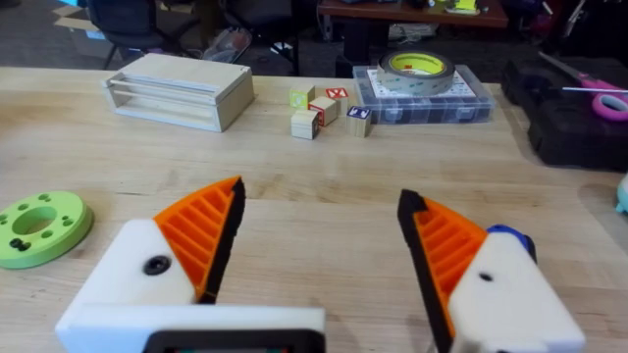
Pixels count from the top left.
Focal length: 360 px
Query: If I'm looking through this camera, how far away is the point at 481,138? Answer in a sentence.
Result: The estimated depth of the point at 481,138 from the camera is 49.8 centimeters.
Query: How far from the small wooden blocks at 324,110 is the point at 315,155? Answer in a sentence.
Result: The distance of the point at 315,155 from the small wooden blocks at 324,110 is about 7.4 centimeters.
Query: I'd like the distance from the camera to the point at 272,201. Answer in a sentence.
Result: Looking through the camera, the point at 272,201 is about 40.2 centimeters away.
Query: In this picture, how far from the camera is the point at 169,35? Answer in a sentence.
Result: The range from the camera to the point at 169,35 is 205.8 centimeters.
Query: What's the distance to the small wooden blocks at 324,110 from the camera position? Answer in a sentence.
Result: The small wooden blocks at 324,110 is at a depth of 50.0 centimeters.
Query: What is the depth value of the point at 315,155? Answer in a sentence.
Result: The point at 315,155 has a depth from the camera of 46.7 centimeters.
